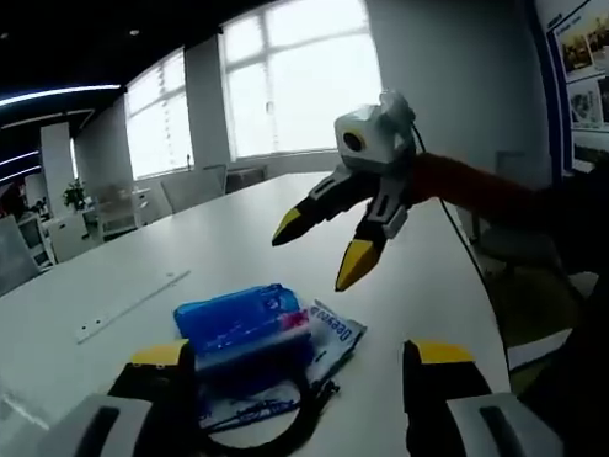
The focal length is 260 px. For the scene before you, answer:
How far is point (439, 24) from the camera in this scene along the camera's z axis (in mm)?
1503

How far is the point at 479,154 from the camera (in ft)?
5.87

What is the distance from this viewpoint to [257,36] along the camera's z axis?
7.359ft

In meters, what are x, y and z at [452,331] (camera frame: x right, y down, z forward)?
(0.184, 0.130, 0.270)

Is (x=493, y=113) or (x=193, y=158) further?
(x=193, y=158)

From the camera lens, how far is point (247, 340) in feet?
0.76

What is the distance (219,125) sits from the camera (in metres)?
2.75

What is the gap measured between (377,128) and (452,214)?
0.60m

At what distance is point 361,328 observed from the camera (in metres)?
0.28

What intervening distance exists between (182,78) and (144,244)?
3.07 meters

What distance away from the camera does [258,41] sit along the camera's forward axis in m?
2.26

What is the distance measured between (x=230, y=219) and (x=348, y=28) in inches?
86.47

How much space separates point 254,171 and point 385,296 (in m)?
2.39

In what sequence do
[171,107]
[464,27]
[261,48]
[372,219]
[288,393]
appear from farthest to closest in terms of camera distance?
1. [171,107]
2. [261,48]
3. [464,27]
4. [372,219]
5. [288,393]

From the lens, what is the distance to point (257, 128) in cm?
265.9

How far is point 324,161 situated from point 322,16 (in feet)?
5.00

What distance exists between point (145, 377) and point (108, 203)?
115.50 inches

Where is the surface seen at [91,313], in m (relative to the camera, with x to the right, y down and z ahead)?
(-0.422, 0.171, 0.369)

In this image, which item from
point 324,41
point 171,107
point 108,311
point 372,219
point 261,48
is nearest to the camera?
point 372,219

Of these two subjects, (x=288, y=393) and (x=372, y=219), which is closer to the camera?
(x=288, y=393)

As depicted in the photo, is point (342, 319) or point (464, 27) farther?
point (464, 27)

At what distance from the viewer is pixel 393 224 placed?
10.75 inches

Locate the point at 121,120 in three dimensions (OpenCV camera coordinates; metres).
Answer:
(-3.189, -1.853, 3.417)
